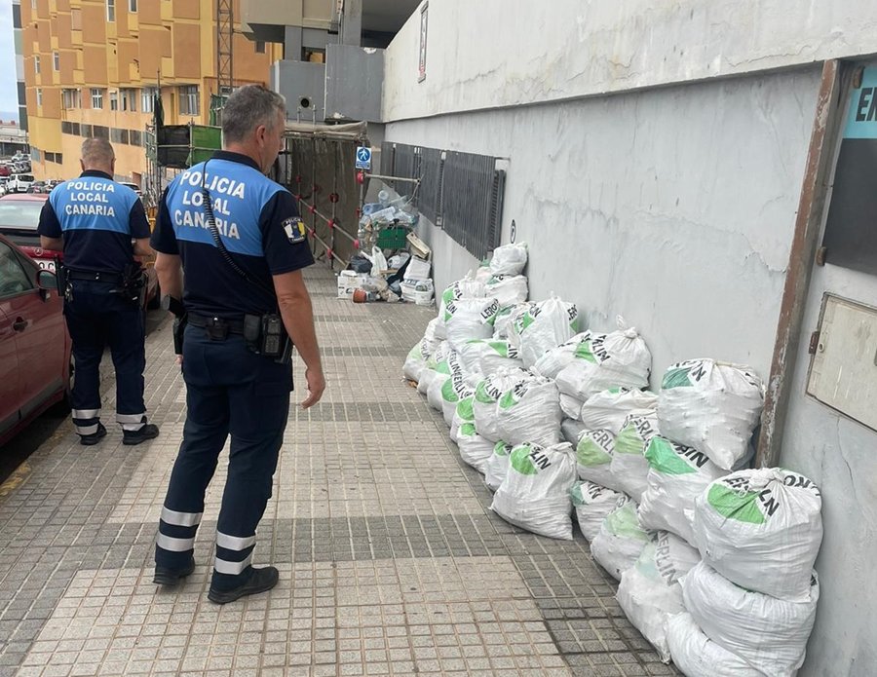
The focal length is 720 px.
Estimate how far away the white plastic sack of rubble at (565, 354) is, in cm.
431.6
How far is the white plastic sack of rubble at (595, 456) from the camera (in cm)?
366.8
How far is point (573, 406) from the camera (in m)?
4.105
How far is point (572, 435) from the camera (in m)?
4.199
